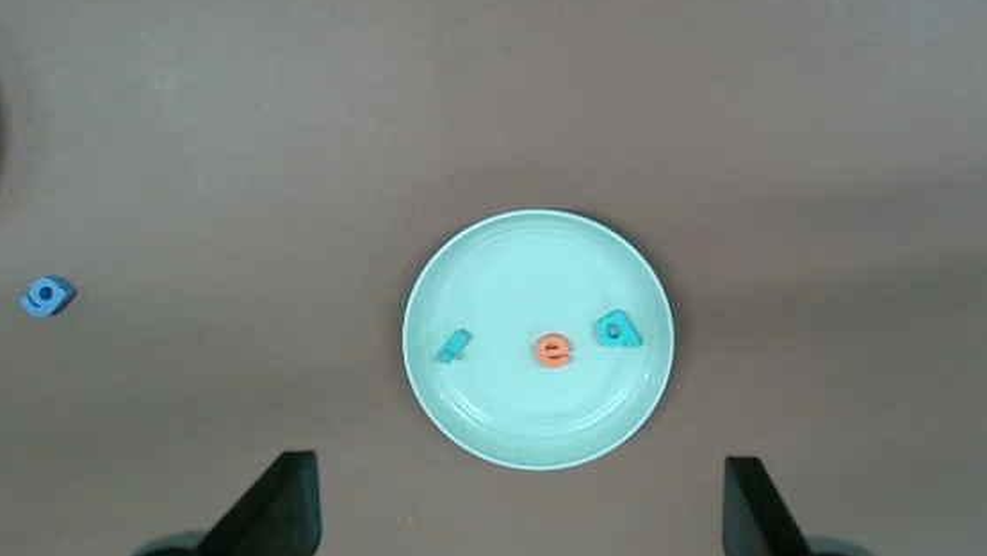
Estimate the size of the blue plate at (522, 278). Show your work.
Real span ≈ 19.8 cm
Opposite edges: (403, 340), (672, 340)
Apparent span = 672 − 403 = 269 px
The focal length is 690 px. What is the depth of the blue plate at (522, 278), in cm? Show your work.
Depth = focal length × real span ÷ apparent span = 690 × 19.8 ÷ 269 = 50.8 cm
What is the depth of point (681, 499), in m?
0.549
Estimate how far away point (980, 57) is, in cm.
49.5
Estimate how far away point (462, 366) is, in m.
0.527
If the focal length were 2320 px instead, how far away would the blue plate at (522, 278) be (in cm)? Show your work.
Depth = focal length × real span ÷ apparent span = 2320 × 19.8 ÷ 269 = 170.8 cm
